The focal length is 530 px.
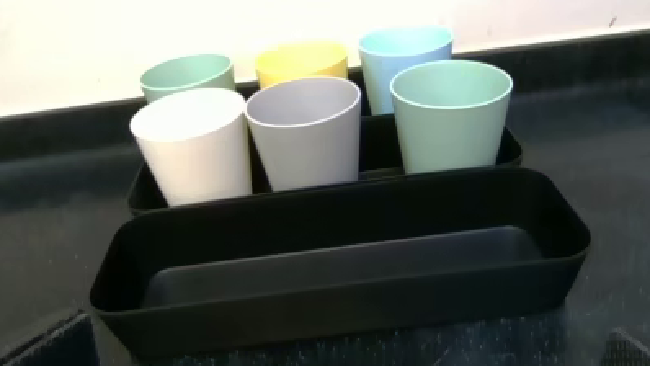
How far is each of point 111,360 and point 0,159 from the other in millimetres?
320

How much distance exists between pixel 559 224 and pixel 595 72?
26.3 centimetres

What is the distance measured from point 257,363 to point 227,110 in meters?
0.17

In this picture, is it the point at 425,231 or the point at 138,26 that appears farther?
the point at 138,26

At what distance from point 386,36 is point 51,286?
0.32m

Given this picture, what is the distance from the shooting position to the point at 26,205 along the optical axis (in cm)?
44.5

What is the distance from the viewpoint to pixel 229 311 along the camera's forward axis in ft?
0.86

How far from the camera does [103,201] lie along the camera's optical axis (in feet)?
1.43

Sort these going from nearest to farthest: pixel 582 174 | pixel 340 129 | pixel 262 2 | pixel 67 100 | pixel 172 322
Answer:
pixel 172 322, pixel 340 129, pixel 582 174, pixel 262 2, pixel 67 100

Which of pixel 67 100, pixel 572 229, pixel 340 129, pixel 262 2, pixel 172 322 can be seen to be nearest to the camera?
pixel 172 322

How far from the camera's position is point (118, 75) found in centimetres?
48.9

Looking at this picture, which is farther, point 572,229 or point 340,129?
point 340,129

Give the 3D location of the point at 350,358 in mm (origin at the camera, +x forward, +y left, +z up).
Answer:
(271, -13, -90)

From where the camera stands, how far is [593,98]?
0.49 meters

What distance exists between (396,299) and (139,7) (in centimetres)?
34.9

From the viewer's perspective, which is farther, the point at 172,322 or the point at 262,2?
the point at 262,2

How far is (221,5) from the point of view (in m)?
0.46

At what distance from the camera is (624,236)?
32.8cm

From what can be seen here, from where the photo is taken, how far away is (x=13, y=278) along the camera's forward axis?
1.195 feet

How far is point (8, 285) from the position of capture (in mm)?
358

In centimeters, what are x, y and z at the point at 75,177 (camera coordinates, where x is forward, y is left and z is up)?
(47.5, 22.6, 0.5)

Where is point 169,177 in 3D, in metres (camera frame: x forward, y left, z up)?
(0.336, 0.099, 0.004)

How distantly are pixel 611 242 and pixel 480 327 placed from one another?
111mm
